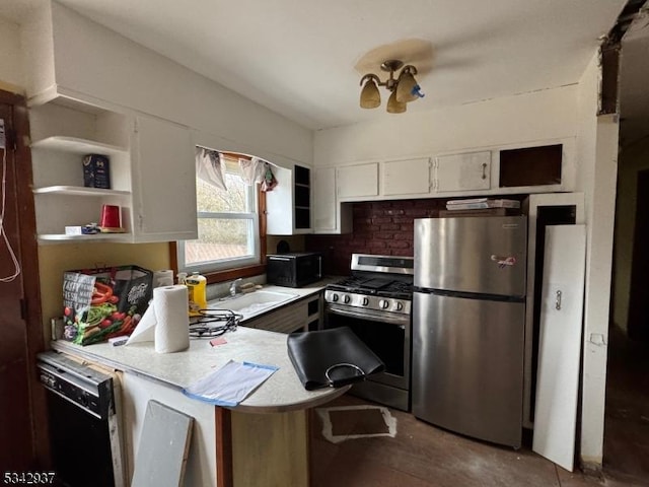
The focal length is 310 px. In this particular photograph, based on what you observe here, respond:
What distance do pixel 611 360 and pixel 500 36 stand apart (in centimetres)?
340

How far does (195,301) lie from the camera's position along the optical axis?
2.06 metres

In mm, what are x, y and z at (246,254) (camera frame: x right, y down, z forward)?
(-726, 100, 2895)

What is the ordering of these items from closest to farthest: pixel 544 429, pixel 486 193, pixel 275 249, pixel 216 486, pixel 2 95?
pixel 216 486, pixel 2 95, pixel 544 429, pixel 486 193, pixel 275 249

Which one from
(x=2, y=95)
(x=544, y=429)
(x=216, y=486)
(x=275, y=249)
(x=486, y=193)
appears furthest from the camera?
(x=275, y=249)

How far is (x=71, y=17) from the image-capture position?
139 cm

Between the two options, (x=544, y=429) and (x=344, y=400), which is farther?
(x=344, y=400)

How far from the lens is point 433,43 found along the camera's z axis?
1.65 meters

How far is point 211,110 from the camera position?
2062mm

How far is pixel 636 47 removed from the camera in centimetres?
171

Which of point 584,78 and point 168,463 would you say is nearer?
point 168,463

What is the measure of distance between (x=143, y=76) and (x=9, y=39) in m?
0.55

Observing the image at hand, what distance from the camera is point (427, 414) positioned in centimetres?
226

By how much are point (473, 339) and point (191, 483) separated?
177 centimetres

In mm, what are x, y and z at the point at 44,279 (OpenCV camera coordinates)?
(-1402, 180, 1547)

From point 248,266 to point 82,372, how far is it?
155cm

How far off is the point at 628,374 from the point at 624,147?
266 centimetres

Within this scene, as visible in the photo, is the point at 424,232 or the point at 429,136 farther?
the point at 429,136

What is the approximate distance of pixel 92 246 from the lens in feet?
5.62

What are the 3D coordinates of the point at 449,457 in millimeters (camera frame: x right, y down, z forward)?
(794, 1354, 1962)

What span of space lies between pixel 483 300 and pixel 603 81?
1.40m

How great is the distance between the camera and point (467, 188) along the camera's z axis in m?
2.48

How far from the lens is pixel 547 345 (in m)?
1.95
